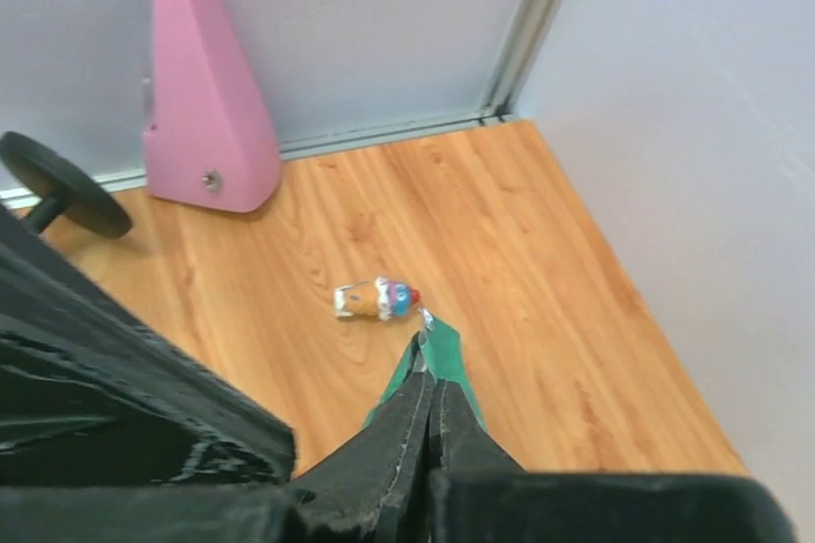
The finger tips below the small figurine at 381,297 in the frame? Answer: yes
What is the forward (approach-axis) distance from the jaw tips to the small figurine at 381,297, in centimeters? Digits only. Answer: 27.6
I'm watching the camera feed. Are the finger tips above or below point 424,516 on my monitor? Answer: above
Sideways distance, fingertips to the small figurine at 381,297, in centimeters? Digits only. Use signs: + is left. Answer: +6.5
